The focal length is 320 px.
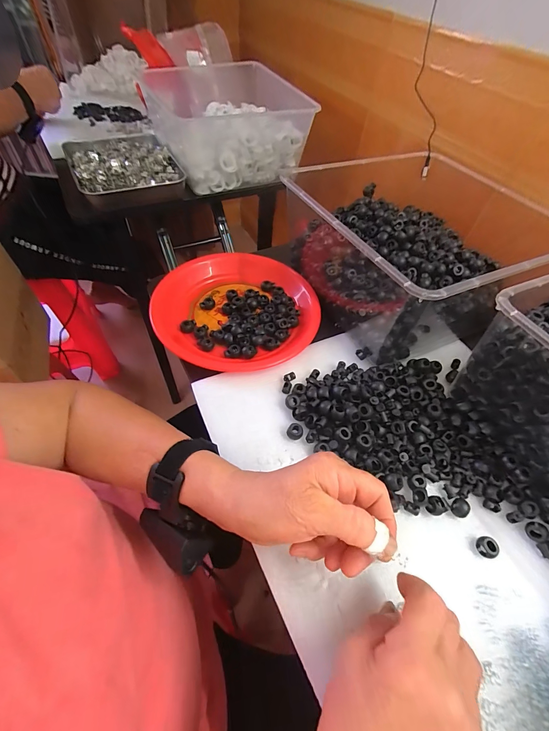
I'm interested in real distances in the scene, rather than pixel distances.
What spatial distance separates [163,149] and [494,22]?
114.2 cm

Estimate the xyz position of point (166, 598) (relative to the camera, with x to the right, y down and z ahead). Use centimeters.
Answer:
(-10.5, 22.7, 31.3)

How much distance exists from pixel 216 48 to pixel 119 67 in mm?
301

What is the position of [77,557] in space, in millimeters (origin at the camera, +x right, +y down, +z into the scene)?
(-147, 144, 240)

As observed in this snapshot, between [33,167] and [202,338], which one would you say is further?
[33,167]

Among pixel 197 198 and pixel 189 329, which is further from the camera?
pixel 197 198

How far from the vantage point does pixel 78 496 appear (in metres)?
0.278

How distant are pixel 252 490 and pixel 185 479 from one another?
0.195ft

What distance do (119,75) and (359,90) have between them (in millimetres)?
694

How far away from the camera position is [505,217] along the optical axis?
2.421 feet

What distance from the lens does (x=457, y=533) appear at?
0.308m

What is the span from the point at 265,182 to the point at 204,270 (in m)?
0.354

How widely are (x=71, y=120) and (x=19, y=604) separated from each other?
1.081 m

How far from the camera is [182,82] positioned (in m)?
0.760

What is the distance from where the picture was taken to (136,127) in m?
0.816

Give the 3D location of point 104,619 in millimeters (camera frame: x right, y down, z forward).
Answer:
(-125, 186, 235)

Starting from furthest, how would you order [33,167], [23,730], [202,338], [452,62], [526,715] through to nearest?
[33,167] → [452,62] → [202,338] → [526,715] → [23,730]

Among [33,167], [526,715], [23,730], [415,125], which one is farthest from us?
[33,167]

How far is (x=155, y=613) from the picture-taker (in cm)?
28.9

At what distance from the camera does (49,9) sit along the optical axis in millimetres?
1093

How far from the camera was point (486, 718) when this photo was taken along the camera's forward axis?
0.231 metres

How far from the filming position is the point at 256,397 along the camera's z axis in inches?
15.27

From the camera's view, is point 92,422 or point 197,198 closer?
point 92,422
